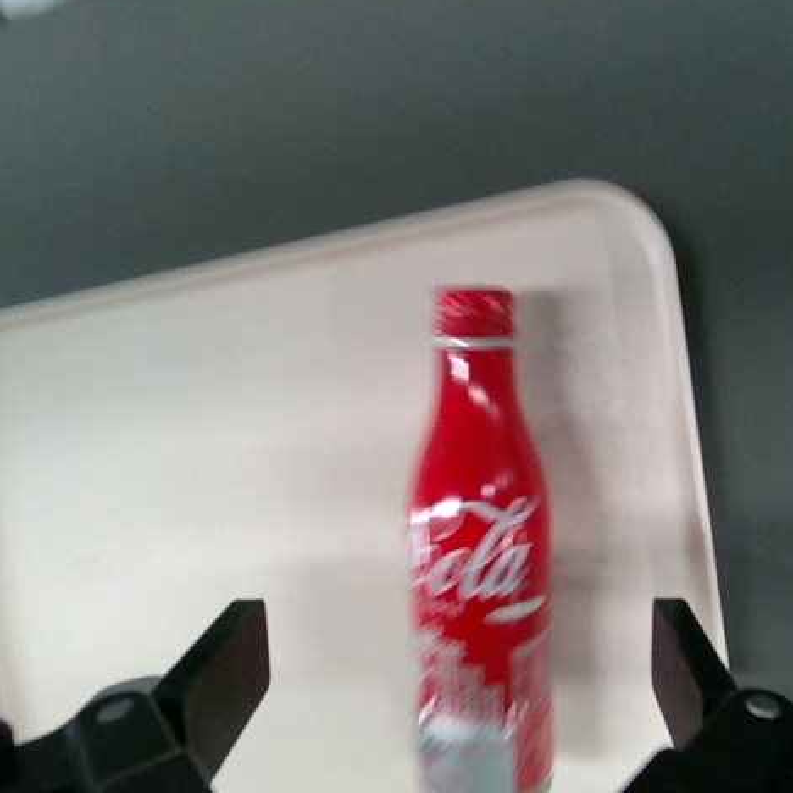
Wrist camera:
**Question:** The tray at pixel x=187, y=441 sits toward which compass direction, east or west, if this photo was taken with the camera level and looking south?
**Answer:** east

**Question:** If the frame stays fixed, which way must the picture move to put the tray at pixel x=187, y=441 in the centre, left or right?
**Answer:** right

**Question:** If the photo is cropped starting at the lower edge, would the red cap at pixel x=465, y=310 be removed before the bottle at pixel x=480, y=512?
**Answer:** no

